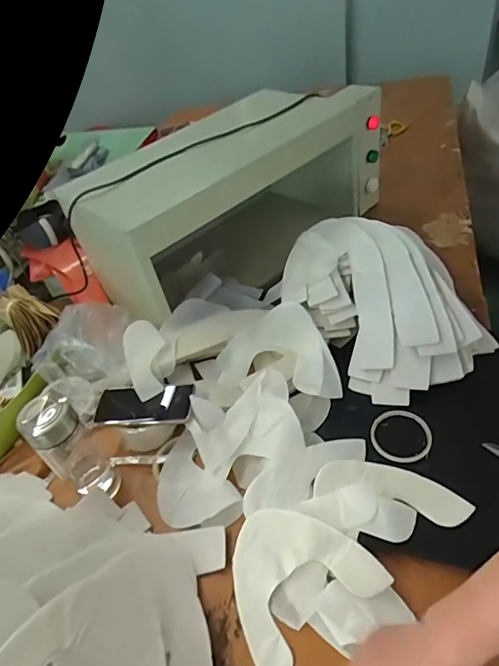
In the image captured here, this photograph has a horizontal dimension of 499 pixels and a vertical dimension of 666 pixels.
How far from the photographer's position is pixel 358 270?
793mm

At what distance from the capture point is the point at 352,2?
198.2 cm

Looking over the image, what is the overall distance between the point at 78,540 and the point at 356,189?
90.8 cm

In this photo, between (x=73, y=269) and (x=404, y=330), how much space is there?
2.325 ft

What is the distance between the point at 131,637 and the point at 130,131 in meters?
1.47

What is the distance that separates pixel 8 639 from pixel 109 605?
98mm

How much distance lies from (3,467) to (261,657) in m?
0.53

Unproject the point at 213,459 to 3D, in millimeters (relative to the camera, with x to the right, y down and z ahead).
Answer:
(-55, 193, 689)

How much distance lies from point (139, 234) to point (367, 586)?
1.972ft

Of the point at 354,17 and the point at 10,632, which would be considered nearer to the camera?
the point at 10,632

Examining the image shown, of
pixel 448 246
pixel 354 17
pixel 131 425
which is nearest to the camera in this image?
pixel 131 425

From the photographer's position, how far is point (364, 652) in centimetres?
43.3

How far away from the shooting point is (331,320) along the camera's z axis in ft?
2.56

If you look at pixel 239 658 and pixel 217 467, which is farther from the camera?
pixel 217 467

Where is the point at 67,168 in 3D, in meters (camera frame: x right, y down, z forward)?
(-0.559, -0.504, 1.389)

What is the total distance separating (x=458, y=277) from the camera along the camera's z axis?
91.6 centimetres

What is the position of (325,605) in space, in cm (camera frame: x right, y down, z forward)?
(8.5, 30.7, 51.1)

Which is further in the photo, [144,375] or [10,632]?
[144,375]

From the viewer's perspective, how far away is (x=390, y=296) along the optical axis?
2.461ft

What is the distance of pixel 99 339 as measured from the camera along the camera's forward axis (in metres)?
0.86

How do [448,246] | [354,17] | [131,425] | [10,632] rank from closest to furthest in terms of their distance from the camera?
[10,632], [131,425], [448,246], [354,17]

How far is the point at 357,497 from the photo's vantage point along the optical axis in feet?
1.93

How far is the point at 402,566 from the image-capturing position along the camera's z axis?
21.77 inches
